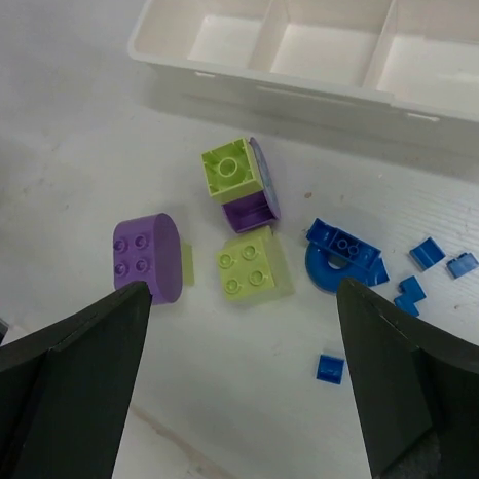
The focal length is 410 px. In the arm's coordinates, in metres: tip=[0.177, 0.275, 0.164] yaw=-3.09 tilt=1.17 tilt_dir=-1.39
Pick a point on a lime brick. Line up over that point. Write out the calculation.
Lime brick: at (232, 176)
Spot straight below the gripper: (314, 316)
Offset right in the picture ≈ -0.036 m
Offset up in the picture ≈ 0.084 m
Picture right, in the arm's axes = (cos(yaw), sin(yaw)) = (cos(-3.09), sin(-3.09)) = (-0.999, -0.052)
Picture up, in the arm's axes = (-sin(yaw), cos(yaw)) = (0.052, -0.999)
Move = offset right * picture right + offset up * picture up = -0.036 * (-0.999, -0.052) + 0.084 * (0.052, -0.999) = (0.040, -0.082) m
New position = tip + move = (0.177, 0.275) + (0.040, -0.082) = (0.217, 0.193) m
Distance to move = sqrt(0.040^2 + (-0.082)^2) = 0.091 m
Lined up to begin with (within 0.02 m)? 0.091 >= 0.02, so no
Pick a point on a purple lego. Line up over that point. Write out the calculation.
Purple lego: at (146, 242)
Spot straight below the gripper: (314, 316)
Offset right in the picture ≈ -0.096 m
Offset up in the picture ≈ 0.047 m
Picture right, in the arm's axes = (cos(yaw), sin(yaw)) = (cos(-3.09), sin(-3.09)) = (-0.999, -0.052)
Picture up, in the arm's axes = (-sin(yaw), cos(yaw)) = (0.052, -0.999)
Move = offset right * picture right + offset up * picture up = -0.096 * (-0.999, -0.052) + 0.047 * (0.052, -0.999) = (0.098, -0.042) m
New position = tip + move = (0.177, 0.275) + (0.098, -0.042) = (0.275, 0.233) m
Distance to move = sqrt(0.098^2 + (-0.042)^2) = 0.107 m
Lined up to begin with (within 0.02 m)? 0.107 >= 0.02, so no
